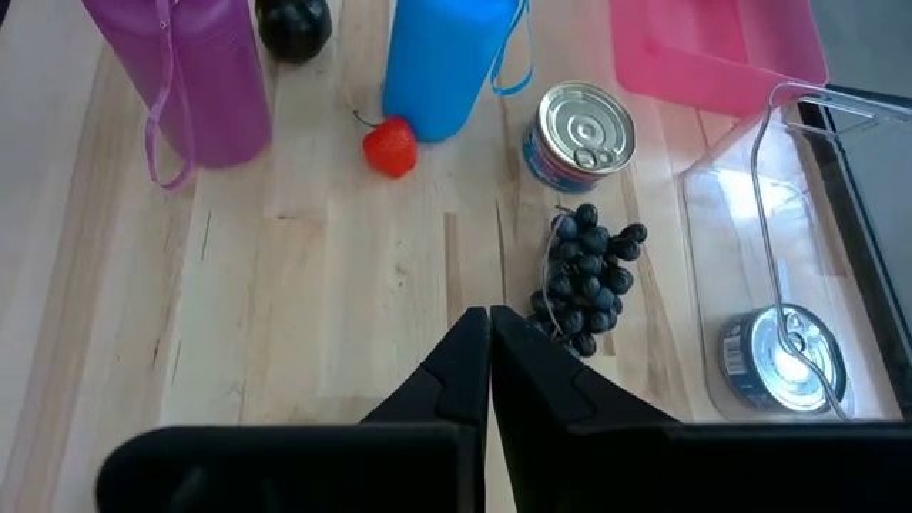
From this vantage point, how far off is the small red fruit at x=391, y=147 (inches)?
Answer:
It's 13.3 inches away.
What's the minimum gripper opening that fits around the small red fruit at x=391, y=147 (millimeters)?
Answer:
40 millimeters wide.
